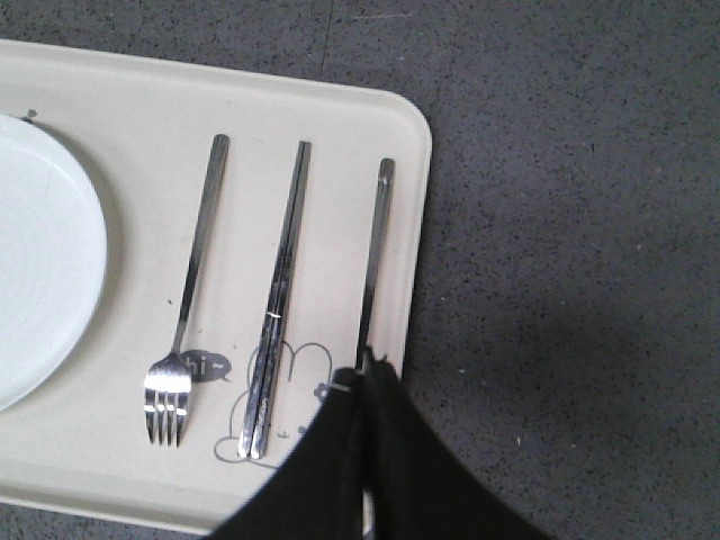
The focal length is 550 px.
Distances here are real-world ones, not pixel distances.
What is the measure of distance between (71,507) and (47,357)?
8.2 centimetres

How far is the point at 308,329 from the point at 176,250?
0.306ft

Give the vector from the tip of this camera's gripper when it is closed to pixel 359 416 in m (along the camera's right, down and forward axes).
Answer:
(-0.003, -0.006, -0.026)

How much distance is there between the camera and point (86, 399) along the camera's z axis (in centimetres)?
31.6

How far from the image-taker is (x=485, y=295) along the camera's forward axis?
1.084ft

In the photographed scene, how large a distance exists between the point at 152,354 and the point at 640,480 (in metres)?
0.283

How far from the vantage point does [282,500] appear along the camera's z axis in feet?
0.226

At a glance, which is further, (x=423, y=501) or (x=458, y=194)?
(x=458, y=194)

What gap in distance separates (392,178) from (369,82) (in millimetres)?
66

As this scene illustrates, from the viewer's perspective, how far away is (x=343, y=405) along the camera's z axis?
0.094m

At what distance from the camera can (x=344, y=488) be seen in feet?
0.235

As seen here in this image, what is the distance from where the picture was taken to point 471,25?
0.366 metres

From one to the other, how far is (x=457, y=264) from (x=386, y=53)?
0.145 m

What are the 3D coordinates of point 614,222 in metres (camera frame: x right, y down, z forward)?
(0.157, -0.021, 0.339)

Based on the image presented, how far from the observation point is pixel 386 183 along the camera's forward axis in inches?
13.39

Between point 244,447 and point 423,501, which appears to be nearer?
point 423,501

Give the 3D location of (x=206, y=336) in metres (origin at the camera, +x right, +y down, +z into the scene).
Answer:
(-0.088, 0.047, 0.323)

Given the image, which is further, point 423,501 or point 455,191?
point 455,191

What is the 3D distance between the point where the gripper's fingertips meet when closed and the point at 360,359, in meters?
0.206

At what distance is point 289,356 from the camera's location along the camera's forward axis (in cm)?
32.2

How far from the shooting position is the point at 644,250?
336mm

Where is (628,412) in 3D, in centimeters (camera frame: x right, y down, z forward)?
(15.4, 8.8, 31.7)

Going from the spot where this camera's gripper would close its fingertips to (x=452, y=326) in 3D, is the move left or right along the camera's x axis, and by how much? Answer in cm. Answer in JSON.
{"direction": "right", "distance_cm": 5.4}

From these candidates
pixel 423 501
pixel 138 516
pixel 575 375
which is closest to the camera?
pixel 423 501

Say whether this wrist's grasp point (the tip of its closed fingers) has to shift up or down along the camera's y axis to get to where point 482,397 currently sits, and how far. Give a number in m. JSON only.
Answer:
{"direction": "down", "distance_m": 0.049}

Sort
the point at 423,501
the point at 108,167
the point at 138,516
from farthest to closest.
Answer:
the point at 108,167
the point at 138,516
the point at 423,501

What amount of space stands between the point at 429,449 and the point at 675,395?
0.979 feet
